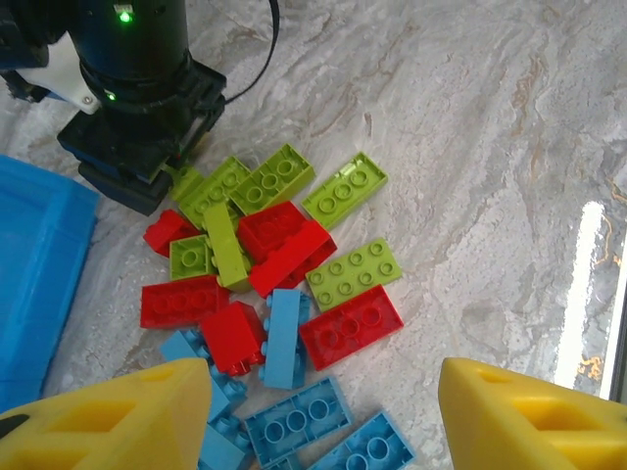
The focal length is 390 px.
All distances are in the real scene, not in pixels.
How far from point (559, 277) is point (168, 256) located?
28.7 centimetres

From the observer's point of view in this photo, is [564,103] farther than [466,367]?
Yes

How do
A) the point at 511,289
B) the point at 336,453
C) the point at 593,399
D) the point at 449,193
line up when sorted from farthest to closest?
1. the point at 449,193
2. the point at 511,289
3. the point at 336,453
4. the point at 593,399

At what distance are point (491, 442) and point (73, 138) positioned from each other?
10.64 inches

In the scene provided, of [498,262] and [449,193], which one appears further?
[449,193]

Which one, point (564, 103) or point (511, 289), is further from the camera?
point (564, 103)

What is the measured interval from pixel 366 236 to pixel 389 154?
7.2 cm

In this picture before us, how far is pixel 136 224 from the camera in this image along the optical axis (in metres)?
0.342

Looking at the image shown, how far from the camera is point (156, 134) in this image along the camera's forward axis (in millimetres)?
243

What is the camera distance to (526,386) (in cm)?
7.3

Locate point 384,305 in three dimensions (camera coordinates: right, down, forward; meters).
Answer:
(0.044, 0.047, 0.257)

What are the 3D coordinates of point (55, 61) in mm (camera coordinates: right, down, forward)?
(-164, -109, 238)

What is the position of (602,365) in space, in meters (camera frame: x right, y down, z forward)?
(0.176, 0.081, 0.236)

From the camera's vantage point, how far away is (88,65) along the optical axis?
19.5 centimetres

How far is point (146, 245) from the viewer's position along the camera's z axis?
33.4 centimetres

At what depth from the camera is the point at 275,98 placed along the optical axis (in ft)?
1.157

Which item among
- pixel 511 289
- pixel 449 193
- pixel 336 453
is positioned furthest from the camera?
pixel 449 193

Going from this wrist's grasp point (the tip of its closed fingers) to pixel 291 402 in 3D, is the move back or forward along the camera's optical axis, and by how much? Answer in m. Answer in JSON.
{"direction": "forward", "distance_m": 0.155}

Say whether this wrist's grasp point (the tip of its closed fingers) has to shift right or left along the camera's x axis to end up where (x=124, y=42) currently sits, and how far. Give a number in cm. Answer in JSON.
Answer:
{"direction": "left", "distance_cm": 9.2}

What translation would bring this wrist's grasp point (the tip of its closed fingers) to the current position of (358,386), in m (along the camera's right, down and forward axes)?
(0.026, 0.068, 0.169)

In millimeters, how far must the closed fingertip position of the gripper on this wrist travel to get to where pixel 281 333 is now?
164

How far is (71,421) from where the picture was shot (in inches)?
2.58

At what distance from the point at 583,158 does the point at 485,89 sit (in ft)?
0.299

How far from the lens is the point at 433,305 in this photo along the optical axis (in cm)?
26.8

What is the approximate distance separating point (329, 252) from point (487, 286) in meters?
0.112

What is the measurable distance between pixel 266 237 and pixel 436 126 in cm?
16.2

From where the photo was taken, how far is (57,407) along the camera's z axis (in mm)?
66
